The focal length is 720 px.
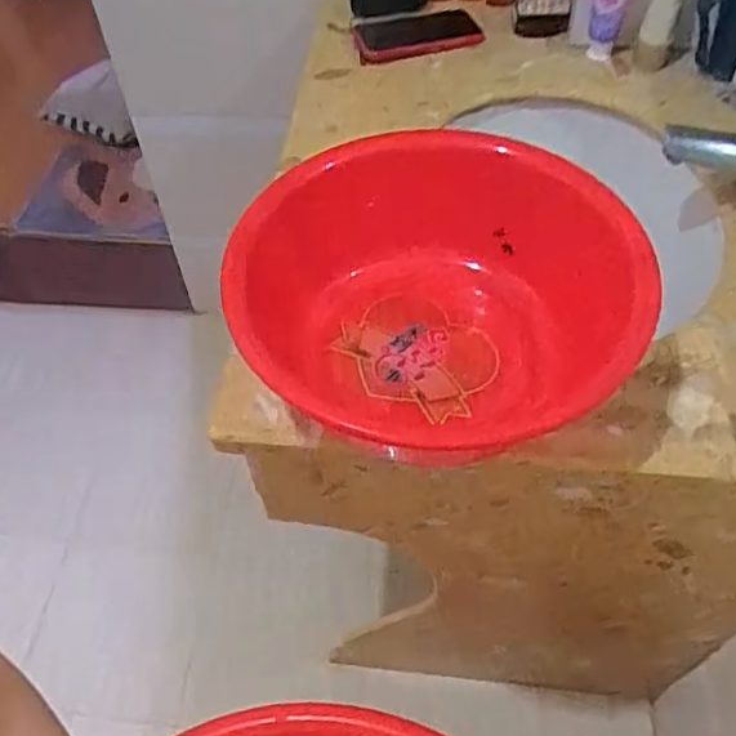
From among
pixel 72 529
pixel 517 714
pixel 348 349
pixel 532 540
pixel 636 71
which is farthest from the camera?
pixel 72 529

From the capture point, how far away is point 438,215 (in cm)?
69.0

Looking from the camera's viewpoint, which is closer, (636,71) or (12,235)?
(636,71)

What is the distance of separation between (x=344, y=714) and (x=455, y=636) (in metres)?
0.421

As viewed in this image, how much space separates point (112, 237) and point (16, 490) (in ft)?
2.632

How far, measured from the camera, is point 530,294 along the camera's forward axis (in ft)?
2.215

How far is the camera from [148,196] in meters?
2.087

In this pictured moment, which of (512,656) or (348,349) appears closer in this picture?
(348,349)

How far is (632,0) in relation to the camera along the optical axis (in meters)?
0.902

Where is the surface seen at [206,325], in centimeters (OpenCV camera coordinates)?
(-39.1, -10.3, 171.9)

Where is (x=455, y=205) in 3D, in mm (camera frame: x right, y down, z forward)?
(81, -153, 679)

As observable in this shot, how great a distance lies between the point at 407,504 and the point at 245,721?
253 mm

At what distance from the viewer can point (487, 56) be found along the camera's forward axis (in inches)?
38.67

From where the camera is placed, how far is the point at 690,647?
0.986 m

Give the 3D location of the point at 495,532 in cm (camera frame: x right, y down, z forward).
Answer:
(13.1, 17.0, 76.2)

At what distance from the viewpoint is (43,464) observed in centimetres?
157.1

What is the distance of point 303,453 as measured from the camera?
61.4 centimetres

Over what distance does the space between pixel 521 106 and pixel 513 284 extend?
0.369 m

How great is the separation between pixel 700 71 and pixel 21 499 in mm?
1466

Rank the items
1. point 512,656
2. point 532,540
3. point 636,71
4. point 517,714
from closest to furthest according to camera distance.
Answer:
point 532,540
point 636,71
point 512,656
point 517,714

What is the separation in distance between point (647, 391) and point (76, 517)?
4.209ft

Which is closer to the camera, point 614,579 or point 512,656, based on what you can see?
point 614,579

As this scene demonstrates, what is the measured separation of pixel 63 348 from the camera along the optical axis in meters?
1.718
